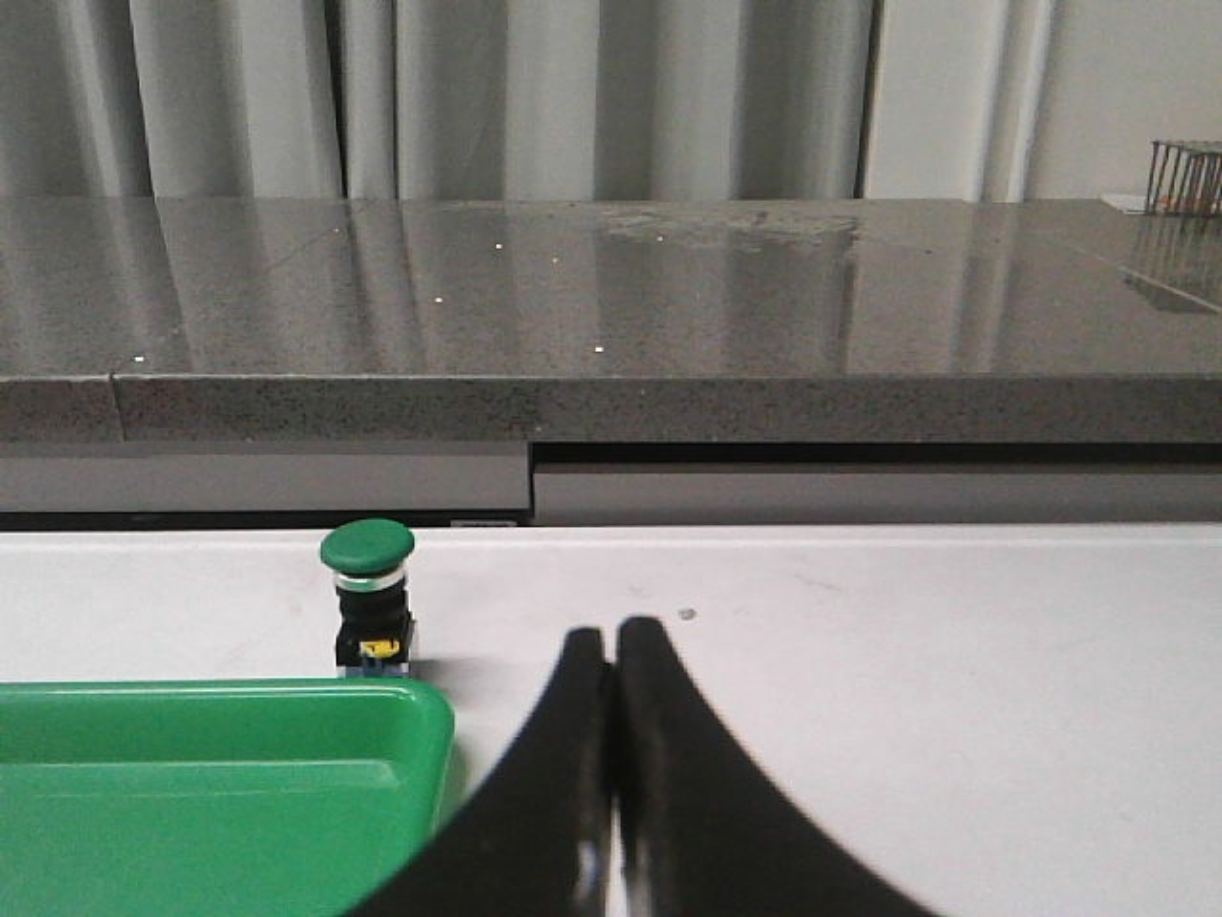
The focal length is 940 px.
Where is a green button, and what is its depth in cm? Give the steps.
Pixel: (367, 545)
Opposite edges: (321, 554), (413, 539)
Span in the image = sqrt((413 - 321)^2 + (554 - 539)^2) = 93 px
Real span ≈ 3.8 cm
Distance = focal length * real span / span in the image = 940 * 3.8 / 93 = 38.4 cm
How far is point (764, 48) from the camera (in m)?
1.035
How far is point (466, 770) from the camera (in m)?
0.381
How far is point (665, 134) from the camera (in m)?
1.087
